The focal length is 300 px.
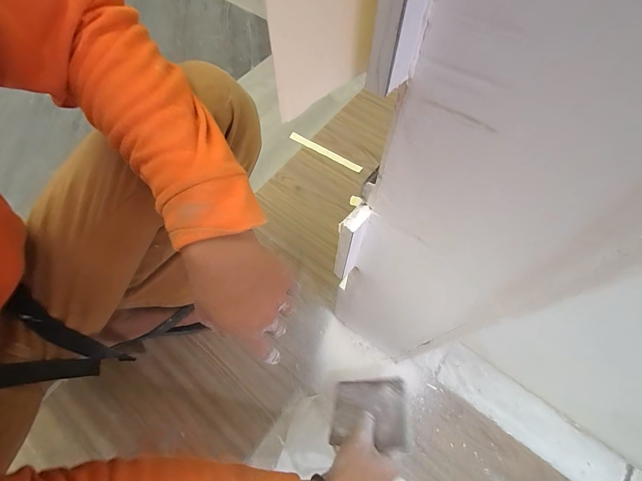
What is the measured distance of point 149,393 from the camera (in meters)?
0.52

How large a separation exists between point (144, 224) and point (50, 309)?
155 millimetres

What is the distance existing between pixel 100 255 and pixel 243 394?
0.33m

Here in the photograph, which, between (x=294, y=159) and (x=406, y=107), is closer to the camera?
(x=406, y=107)

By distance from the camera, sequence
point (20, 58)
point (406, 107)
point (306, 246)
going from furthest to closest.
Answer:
point (306, 246) → point (20, 58) → point (406, 107)

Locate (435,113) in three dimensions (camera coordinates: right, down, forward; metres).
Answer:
(0.044, -0.049, 0.119)

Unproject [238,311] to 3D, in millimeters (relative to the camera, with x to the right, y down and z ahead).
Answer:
(-69, 59, 255)

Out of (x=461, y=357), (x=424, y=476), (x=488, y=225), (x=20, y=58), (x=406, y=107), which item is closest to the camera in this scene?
(x=406, y=107)

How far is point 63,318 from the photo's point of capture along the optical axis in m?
0.36

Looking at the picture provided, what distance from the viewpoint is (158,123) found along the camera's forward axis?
0.25 metres

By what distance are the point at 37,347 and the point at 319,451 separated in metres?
0.42

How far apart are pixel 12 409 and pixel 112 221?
22.2 centimetres

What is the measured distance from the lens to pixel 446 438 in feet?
1.61

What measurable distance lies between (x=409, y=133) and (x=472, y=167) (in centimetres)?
3.0

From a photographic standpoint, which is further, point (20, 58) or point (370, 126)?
point (370, 126)

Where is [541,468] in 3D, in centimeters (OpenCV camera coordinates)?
(34.3, 35.4, 47.2)

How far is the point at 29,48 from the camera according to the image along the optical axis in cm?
22.1

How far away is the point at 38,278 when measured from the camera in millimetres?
350

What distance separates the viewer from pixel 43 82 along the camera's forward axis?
239mm

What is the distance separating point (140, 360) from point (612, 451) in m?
0.79

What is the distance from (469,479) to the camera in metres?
0.47

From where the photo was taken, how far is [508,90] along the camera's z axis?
3.80 inches

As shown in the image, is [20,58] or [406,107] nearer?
[406,107]
